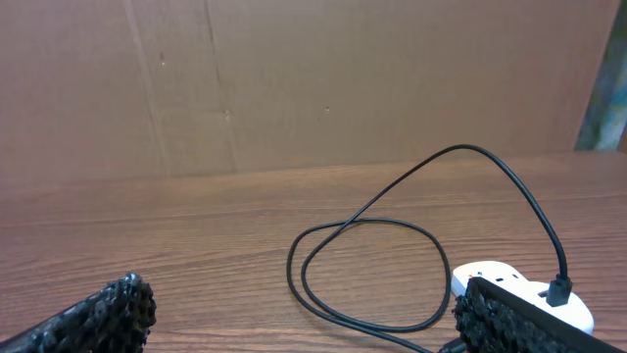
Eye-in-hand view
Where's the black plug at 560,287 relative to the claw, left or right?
right
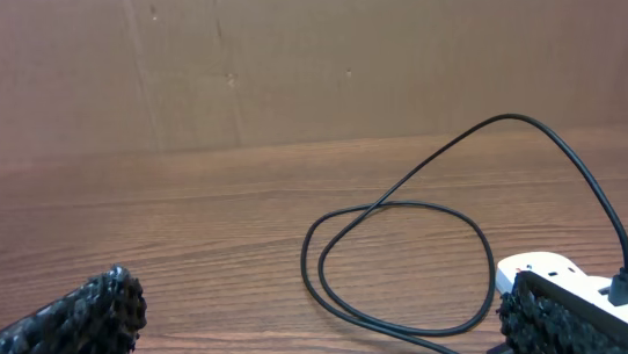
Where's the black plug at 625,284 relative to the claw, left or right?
right
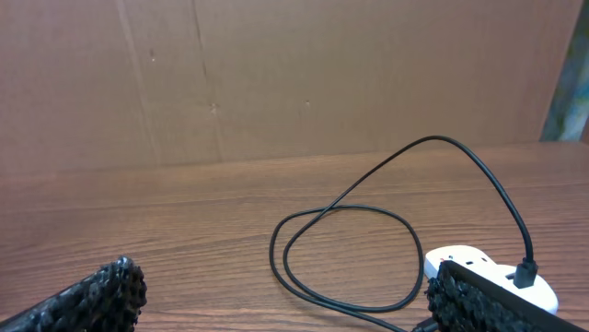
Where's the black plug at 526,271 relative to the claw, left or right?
right
